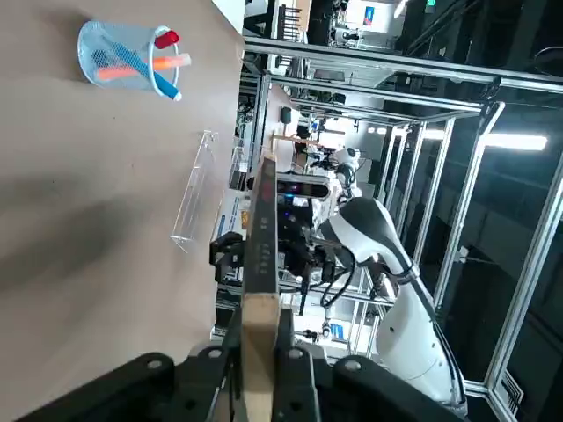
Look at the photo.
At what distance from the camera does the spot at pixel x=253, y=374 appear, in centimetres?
The depth is 11.3cm.
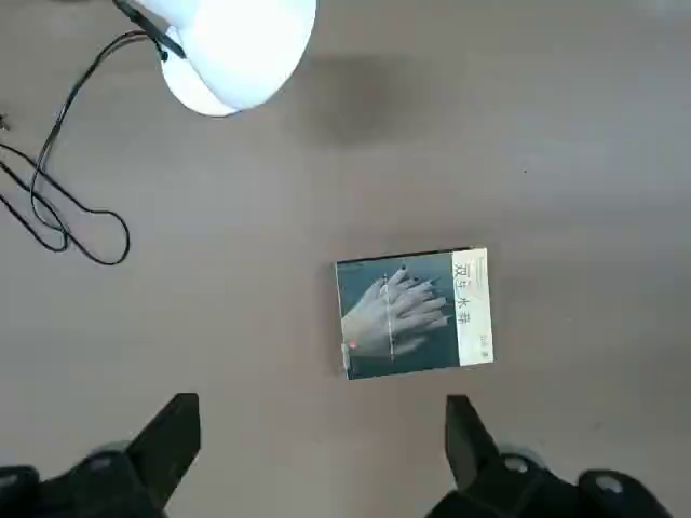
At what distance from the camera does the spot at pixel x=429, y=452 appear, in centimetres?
The depth is 63.0cm.
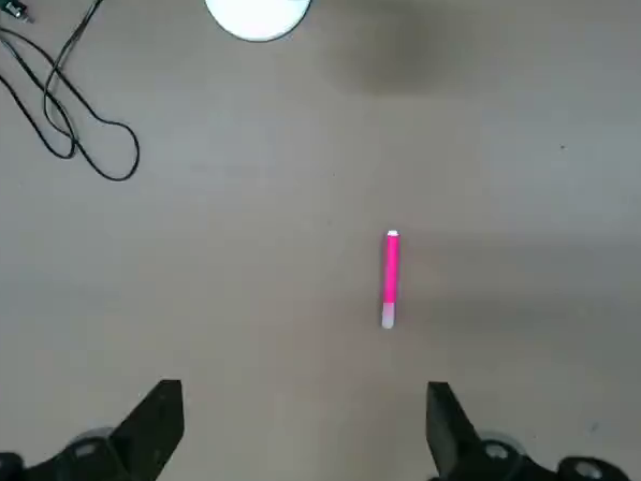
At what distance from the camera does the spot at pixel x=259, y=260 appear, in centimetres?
The depth is 57.2cm.
